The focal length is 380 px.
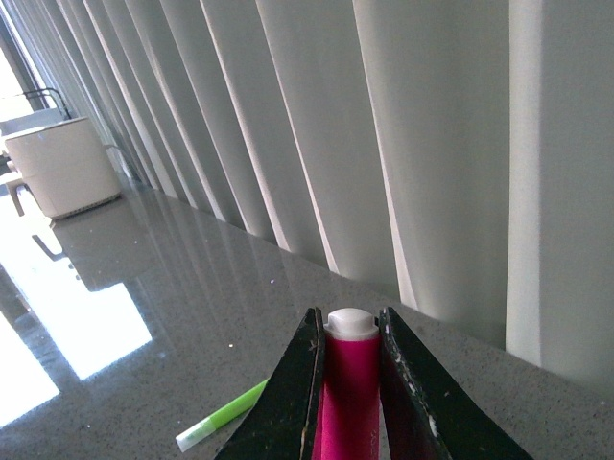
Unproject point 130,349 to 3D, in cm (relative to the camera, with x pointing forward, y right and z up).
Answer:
(56.0, -26.0, -16.9)

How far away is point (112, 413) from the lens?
44.9 cm

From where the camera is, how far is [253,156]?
2.068 ft

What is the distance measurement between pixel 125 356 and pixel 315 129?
0.418 meters

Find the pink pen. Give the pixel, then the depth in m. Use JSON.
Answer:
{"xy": [350, 384], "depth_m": 0.090}

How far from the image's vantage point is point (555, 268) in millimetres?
306

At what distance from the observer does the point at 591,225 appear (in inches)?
11.13

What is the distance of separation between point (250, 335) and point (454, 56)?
405 millimetres

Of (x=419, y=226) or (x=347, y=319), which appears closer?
(x=347, y=319)

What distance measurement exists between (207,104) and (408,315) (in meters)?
0.510

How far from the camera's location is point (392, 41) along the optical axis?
0.340 m

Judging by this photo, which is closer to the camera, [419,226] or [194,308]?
[419,226]

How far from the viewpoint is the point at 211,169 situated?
0.887 meters

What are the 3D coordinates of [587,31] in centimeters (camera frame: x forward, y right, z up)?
(22.4, 16.6, 12.1)

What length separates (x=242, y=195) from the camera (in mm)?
777

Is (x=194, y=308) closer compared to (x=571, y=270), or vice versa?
(x=571, y=270)

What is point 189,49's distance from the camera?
65.3 centimetres

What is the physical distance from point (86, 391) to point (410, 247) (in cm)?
45.5
